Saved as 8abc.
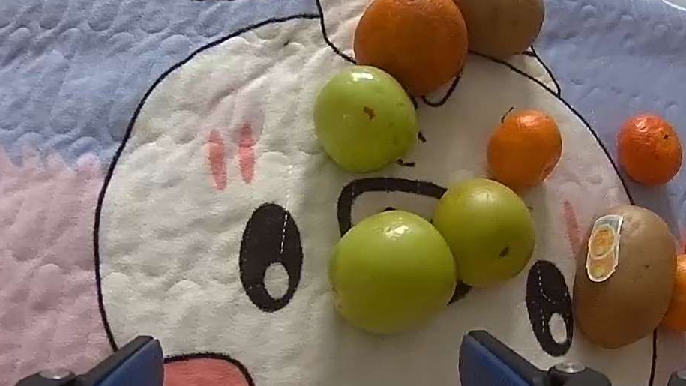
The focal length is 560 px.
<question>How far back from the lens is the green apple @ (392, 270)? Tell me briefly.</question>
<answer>It's about 20.9 centimeters away.</answer>
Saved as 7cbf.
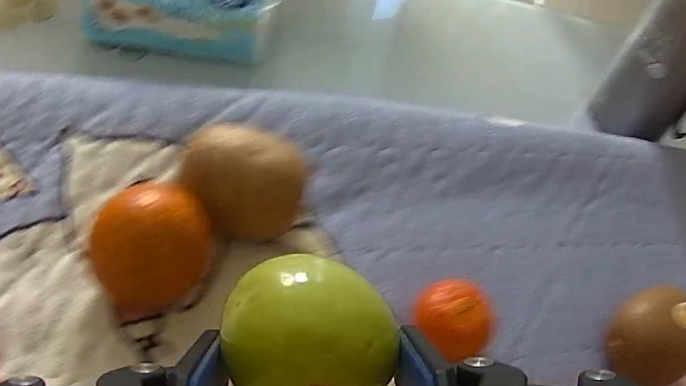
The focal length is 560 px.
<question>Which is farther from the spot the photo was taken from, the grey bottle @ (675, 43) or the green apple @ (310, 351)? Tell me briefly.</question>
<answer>It's the grey bottle.</answer>
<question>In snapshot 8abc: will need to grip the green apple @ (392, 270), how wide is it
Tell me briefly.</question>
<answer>I'd estimate 4.9 centimeters.</answer>
